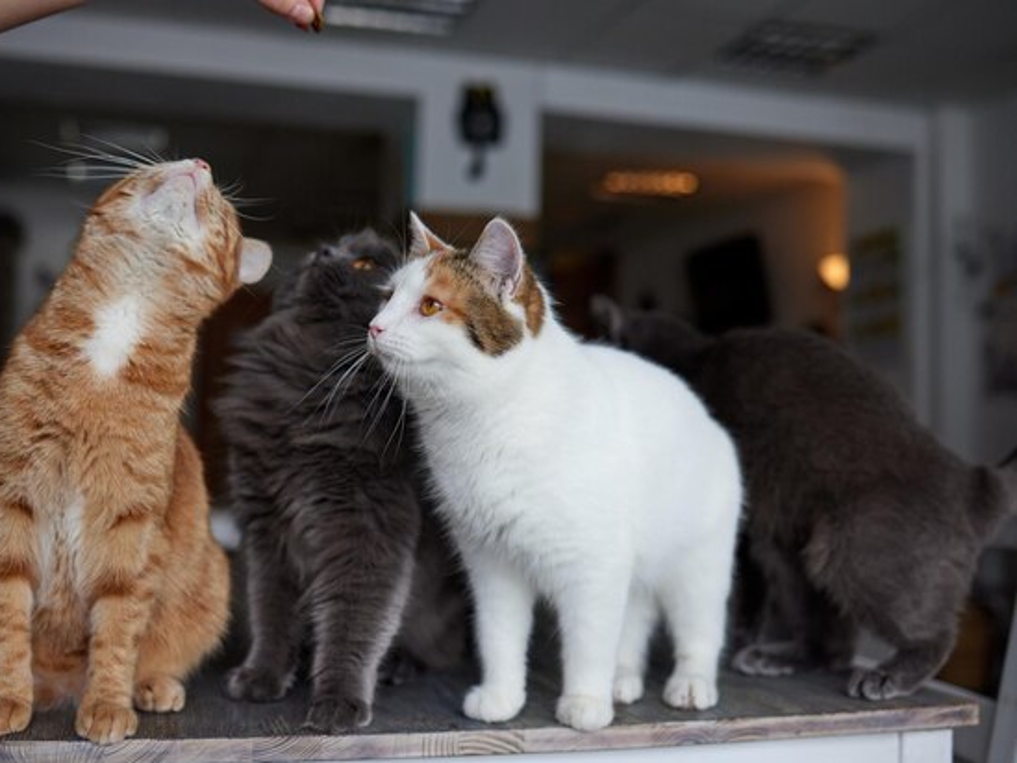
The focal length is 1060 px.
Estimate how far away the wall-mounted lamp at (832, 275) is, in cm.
644.1
